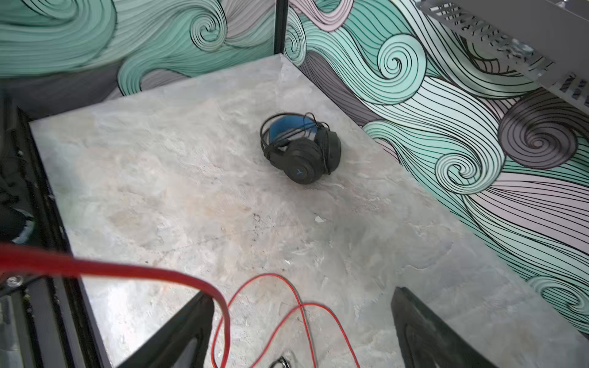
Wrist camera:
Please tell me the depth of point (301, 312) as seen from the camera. About 375 mm from the camera.
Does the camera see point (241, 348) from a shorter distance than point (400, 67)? yes
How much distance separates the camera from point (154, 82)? I'd estimate 623 mm.
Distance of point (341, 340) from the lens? About 365 mm.
